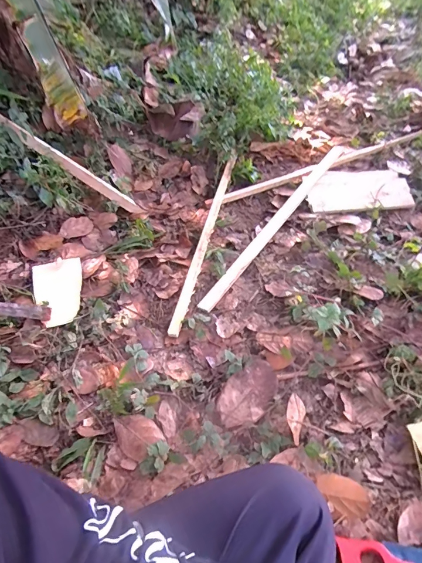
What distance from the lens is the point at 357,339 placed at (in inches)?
29.88

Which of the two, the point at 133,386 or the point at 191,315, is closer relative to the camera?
the point at 133,386

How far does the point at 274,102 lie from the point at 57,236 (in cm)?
87.3

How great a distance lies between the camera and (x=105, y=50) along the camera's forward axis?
5.076 ft

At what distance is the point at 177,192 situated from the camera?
124.9 cm

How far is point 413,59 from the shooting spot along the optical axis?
199.0cm

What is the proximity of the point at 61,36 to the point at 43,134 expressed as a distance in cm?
46.4

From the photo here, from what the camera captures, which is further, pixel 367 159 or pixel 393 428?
pixel 367 159

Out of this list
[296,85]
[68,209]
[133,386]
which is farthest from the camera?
[296,85]

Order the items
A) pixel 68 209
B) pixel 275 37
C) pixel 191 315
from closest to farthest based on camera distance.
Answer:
pixel 191 315 → pixel 68 209 → pixel 275 37

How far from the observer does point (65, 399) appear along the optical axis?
72.5 centimetres

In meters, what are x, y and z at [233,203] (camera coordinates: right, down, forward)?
(0.075, -0.260, 1.201)

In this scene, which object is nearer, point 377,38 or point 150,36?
point 150,36

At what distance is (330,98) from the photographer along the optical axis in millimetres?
1742

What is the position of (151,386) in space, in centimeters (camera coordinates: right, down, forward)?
(-12.0, 21.2, 72.9)

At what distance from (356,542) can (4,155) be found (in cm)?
119.7

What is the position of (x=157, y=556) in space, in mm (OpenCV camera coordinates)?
(-49, 253, 332)

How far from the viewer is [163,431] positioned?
2.216 feet

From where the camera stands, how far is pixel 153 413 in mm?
689

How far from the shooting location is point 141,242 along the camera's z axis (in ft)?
3.426

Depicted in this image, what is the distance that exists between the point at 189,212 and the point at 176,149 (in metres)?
0.323

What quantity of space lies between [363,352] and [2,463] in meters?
0.680

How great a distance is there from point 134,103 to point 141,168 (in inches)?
12.30
